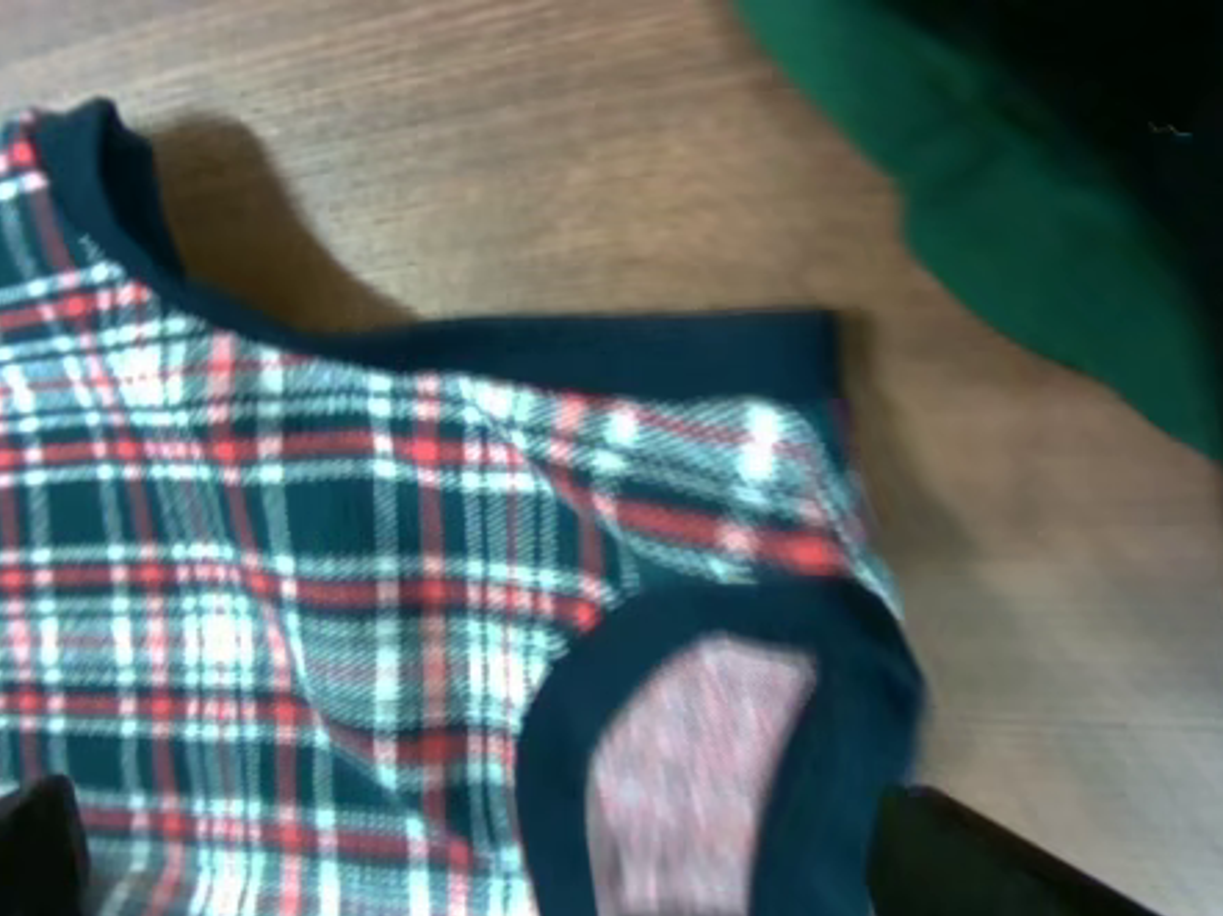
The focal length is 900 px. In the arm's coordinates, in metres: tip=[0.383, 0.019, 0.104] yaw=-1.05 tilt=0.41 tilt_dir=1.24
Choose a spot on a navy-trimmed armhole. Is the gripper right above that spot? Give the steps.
Navy-trimmed armhole: at (823, 618)
Going straight down, the gripper lands at: (636, 596)
Offset right in the picture ≈ 0.039 m
Offset up in the picture ≈ 0.002 m
Picture right, in the arm's axes = (cos(yaw), sin(yaw)) = (cos(-1.05), sin(-1.05)) = (0.498, -0.867)
Picture up, in the arm's axes = (-sin(yaw), cos(yaw)) = (0.867, 0.498)
Move = offset right × picture right + offset up × picture up = 0.039 × (0.498, -0.867) + 0.002 × (0.867, 0.498) = (0.021, -0.033) m
New position = tip + move = (0.383, 0.019) + (0.021, -0.033) = (0.404, -0.014) m
Length of the move = √(0.021² + (-0.033)²) = 0.039 m
Lined up (within 0.02 m)? 0.039 ≥ 0.02, so no
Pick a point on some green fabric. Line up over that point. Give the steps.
Green fabric: at (1033, 236)
Going straight down, the gripper lands at: (636, 596)
Offset right in the picture ≈ 0.072 m
Offset up in the picture ≈ 0.074 m
Picture right, in the arm's axes = (cos(yaw), sin(yaw)) = (cos(-1.05), sin(-1.05)) = (0.498, -0.867)
Picture up, in the arm's axes = (-sin(yaw), cos(yaw)) = (0.867, 0.498)
Move = offset right × picture right + offset up × picture up = 0.072 × (0.498, -0.867) + 0.074 × (0.867, 0.498) = (0.100, -0.026) m
New position = tip + move = (0.383, 0.019) + (0.100, -0.026) = (0.483, -0.007) m
Length of the move = √(0.100² + (-0.026)²) = 0.103 m
Lined up before moving (within 0.02 m)? 0.103 ≥ 0.02, so no
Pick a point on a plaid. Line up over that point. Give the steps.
Plaid: at (92, 541)
Going straight down, the gripper lands at: (636, 596)
Offset right in the picture ≈ -0.150 m
Offset up in the picture ≈ 0.003 m
Picture right, in the arm's axes = (cos(yaw), sin(yaw)) = (cos(-1.05), sin(-1.05)) = (0.498, -0.867)
Picture up, in the arm's axes = (-sin(yaw), cos(yaw)) = (0.867, 0.498)
Move = offset right × picture right + offset up × picture up = -0.150 × (0.498, -0.867) + 0.003 × (0.867, 0.498) = (-0.072, 0.132) m
New position = tip + move = (0.383, 0.019) + (-0.072, 0.132) = (0.311, 0.151) m
Length of the move = √((-0.072)² + 0.132²) = 0.150 m
Lined up before moving (within 0.02 m)? 0.150 ≥ 0.02, so no
